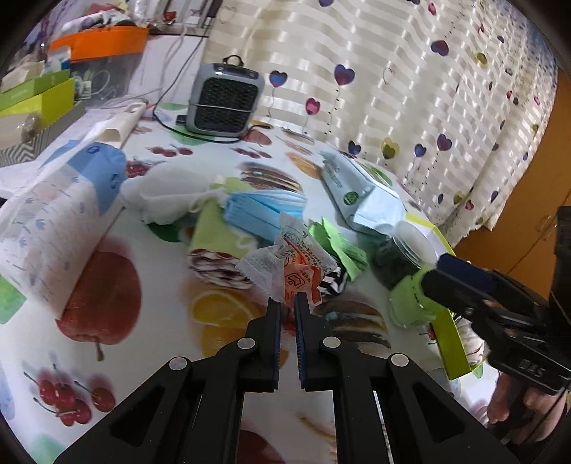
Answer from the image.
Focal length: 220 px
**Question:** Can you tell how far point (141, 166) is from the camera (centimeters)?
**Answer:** 22.3 cm

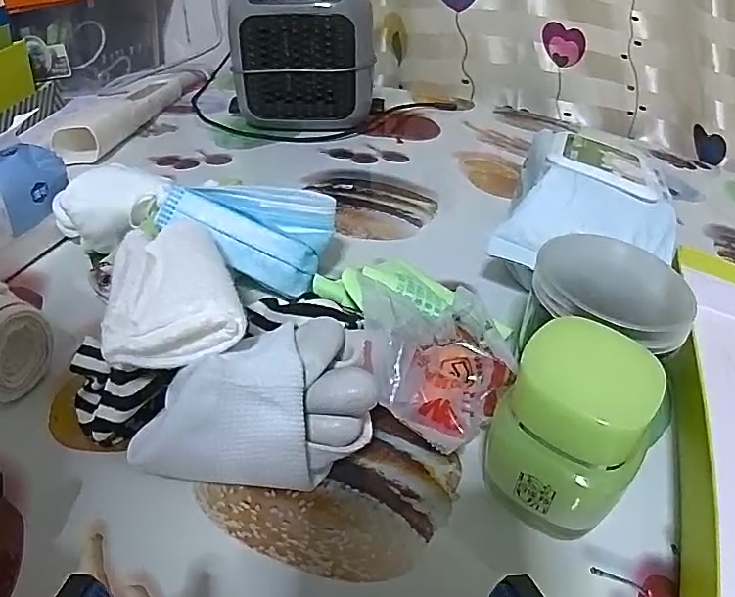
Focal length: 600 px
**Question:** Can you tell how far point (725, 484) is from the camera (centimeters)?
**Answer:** 21.6 cm

